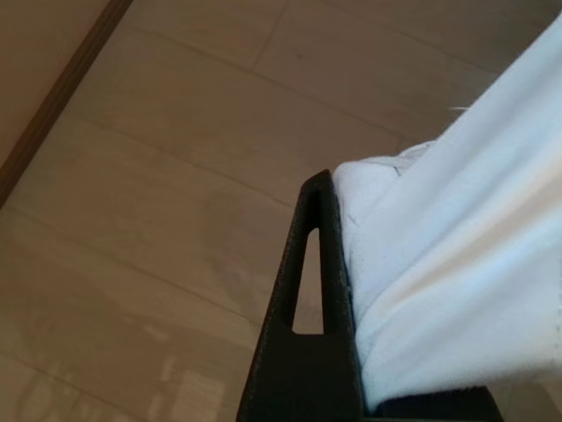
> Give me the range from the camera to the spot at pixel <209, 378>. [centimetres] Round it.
Approximately 79 centimetres.
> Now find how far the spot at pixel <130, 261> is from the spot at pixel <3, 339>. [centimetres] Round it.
Approximately 23 centimetres.
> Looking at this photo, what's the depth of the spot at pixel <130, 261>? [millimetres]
Approximately 832 millimetres.
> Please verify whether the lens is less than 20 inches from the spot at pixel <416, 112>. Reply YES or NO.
NO.
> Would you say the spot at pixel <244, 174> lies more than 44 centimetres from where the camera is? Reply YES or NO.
YES.
